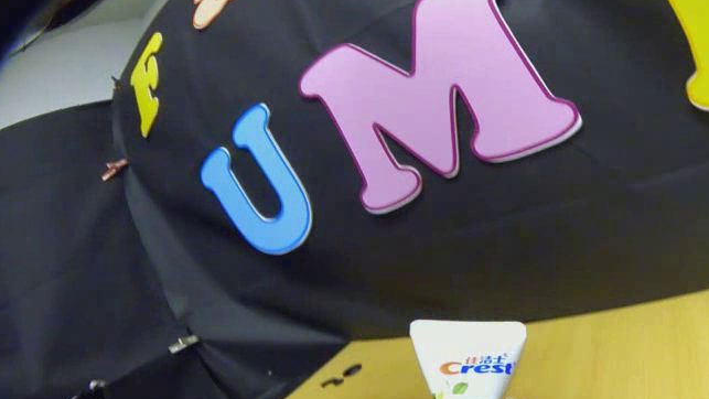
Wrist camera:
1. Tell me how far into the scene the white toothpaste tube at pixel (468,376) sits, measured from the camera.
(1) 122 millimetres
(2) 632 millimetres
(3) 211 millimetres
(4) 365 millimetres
1
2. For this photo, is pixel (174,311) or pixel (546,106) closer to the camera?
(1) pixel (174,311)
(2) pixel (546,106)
2
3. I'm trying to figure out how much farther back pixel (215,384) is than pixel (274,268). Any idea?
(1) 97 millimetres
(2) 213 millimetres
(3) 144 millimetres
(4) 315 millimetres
3
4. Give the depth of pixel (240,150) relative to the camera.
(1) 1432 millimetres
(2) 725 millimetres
2
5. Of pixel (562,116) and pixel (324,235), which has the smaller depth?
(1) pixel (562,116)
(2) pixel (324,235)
1
